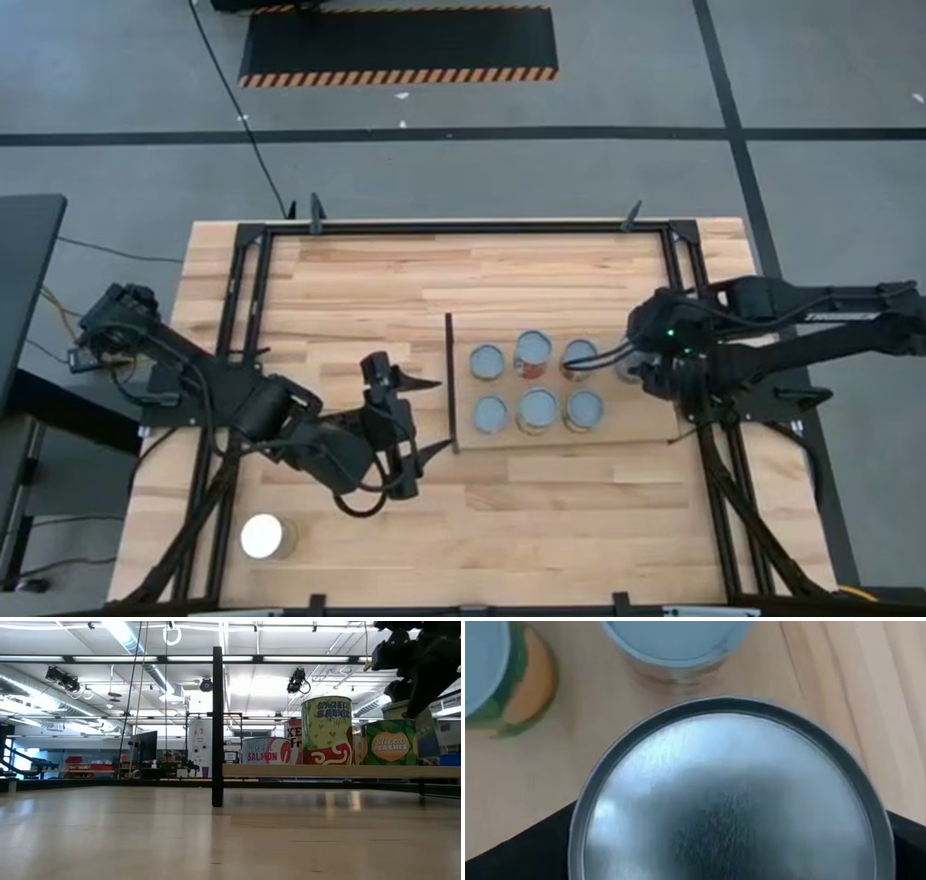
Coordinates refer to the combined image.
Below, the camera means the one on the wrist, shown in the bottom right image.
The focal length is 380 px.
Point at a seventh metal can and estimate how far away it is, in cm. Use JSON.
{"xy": [731, 833], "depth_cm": 8.1}
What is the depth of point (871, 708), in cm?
24.3
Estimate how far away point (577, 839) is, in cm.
7.9
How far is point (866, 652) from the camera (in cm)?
24.5
